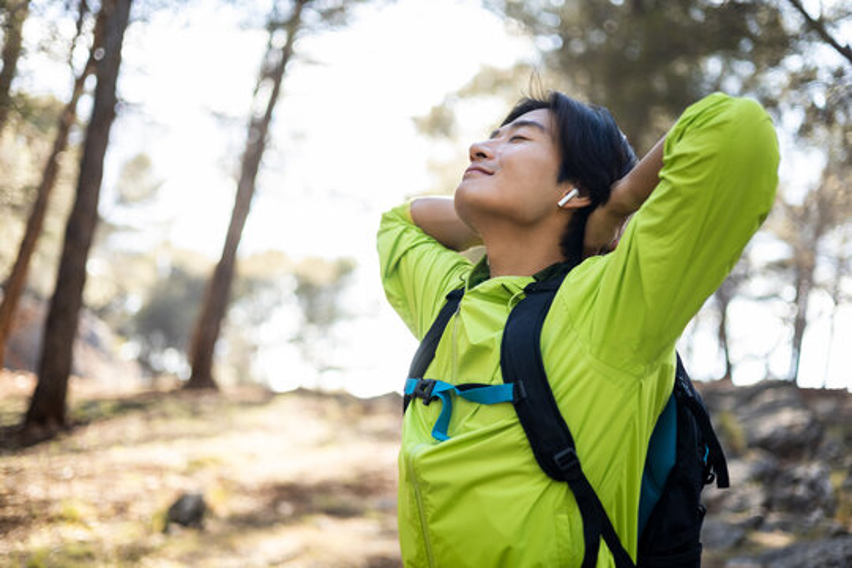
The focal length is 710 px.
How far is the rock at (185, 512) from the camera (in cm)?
506.6
